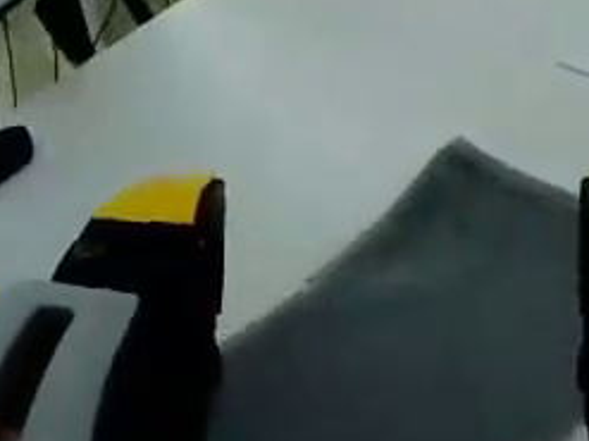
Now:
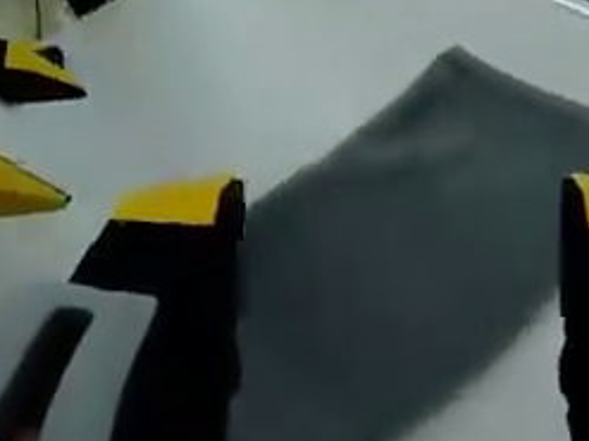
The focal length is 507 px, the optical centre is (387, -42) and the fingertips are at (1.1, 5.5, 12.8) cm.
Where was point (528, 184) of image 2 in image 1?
[546, 301]
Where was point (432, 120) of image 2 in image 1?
[435, 230]
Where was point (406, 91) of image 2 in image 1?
[404, 196]
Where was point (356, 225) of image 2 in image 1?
[357, 359]
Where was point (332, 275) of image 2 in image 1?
[335, 414]
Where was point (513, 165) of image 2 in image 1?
[529, 279]
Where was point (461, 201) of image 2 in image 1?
[471, 326]
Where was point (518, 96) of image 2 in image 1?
[530, 194]
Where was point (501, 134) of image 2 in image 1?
[513, 241]
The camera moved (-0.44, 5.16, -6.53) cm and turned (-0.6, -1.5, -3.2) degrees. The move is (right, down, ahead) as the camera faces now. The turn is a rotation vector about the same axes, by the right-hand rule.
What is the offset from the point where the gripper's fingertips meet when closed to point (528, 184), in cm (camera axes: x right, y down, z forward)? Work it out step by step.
Same point in image 1: (546, 301)
Lens distortion: too large to triangulate
Estimated depth ≈ 29.3 cm
Right of the camera ≈ 9.0 cm
Down from the camera ≈ 14.6 cm
From the fingertips = (right, down, depth) - fingertips = (9.0, 14.6, 29.3) - (1.1, 5.5, 12.8) = (7.9, 9.1, 16.5) cm
If I closed now, would that point be between the fingertips? no
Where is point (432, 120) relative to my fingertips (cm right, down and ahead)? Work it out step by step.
Same point in image 1: (435, 230)
Lens distortion: too large to triangulate
Estimated depth ≈ 35.0 cm
Right of the camera ≈ 3.3 cm
Down from the camera ≈ 11.7 cm
From the fingertips = (right, down, depth) - fingertips = (3.3, 11.7, 35.0) - (1.1, 5.5, 12.8) = (2.2, 6.2, 22.2) cm
If I closed now, would that point be between the fingertips? no
